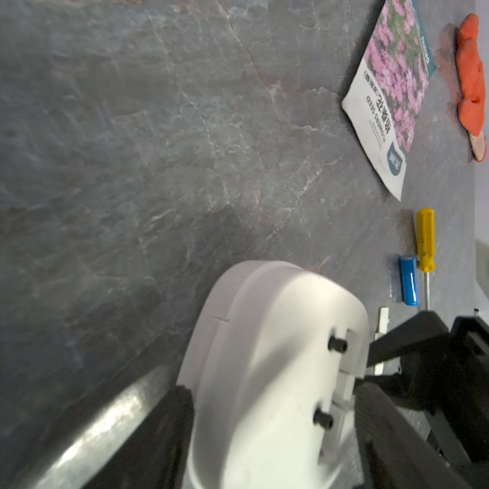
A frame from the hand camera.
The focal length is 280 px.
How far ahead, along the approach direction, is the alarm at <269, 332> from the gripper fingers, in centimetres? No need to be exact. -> 1
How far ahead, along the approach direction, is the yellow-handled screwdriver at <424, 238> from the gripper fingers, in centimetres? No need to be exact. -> 20
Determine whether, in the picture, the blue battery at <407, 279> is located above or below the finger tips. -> above
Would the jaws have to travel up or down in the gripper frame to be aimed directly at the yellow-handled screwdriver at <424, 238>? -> down
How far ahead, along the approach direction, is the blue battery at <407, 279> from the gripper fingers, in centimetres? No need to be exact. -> 17
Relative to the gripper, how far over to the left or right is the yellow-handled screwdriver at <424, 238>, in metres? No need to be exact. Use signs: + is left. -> -0.17
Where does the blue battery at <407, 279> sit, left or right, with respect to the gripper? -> right
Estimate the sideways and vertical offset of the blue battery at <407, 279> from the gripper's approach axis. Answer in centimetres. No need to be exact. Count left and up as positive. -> [-14, -7]
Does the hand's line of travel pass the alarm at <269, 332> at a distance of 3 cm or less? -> yep
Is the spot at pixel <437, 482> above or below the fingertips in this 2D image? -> below
